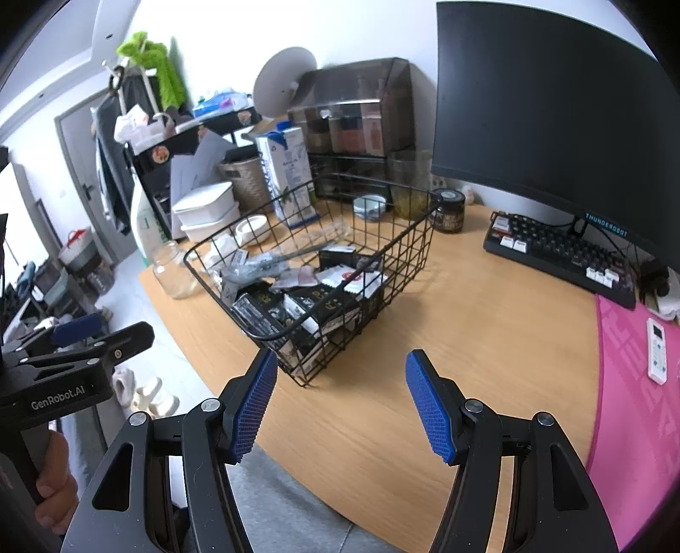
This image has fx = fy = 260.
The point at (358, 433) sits 0.219 m from the camera.
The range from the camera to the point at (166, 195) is 0.527 m.
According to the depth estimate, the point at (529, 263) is 0.331 m from the camera.
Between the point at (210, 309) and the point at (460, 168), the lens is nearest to the point at (460, 168).
